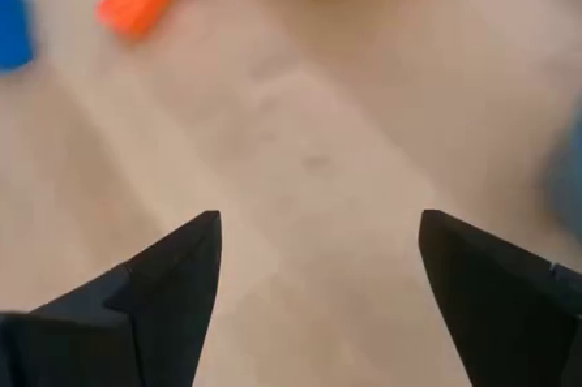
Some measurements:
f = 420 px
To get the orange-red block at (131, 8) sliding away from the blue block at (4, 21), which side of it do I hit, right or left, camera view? left
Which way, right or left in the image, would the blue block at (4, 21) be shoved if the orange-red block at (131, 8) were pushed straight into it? left
